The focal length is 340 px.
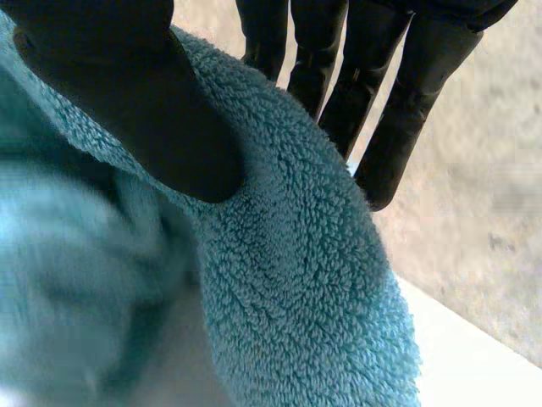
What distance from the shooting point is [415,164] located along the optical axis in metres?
0.44

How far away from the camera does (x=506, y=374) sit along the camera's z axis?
1.094ft

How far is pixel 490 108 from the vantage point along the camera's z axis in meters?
0.41

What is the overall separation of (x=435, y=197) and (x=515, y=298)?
156 millimetres

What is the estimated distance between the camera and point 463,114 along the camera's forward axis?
0.42m

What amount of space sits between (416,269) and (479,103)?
0.23 metres

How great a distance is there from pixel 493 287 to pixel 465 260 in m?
0.04

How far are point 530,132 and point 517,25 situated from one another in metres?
0.13

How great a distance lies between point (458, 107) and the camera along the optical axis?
16.46 inches

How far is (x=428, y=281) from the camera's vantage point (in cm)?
44.6

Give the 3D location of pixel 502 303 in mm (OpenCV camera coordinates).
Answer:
(297, 131, 418)

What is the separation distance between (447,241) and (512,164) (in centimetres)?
12.1

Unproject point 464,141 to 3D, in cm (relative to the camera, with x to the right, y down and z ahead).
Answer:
(24.9, -7.5, 41.9)

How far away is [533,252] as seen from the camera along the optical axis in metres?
0.40

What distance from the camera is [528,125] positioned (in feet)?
1.29

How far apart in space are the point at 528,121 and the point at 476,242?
0.16m

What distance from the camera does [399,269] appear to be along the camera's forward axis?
18.02 inches

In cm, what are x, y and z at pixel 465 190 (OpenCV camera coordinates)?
(25.2, -1.3, 42.3)
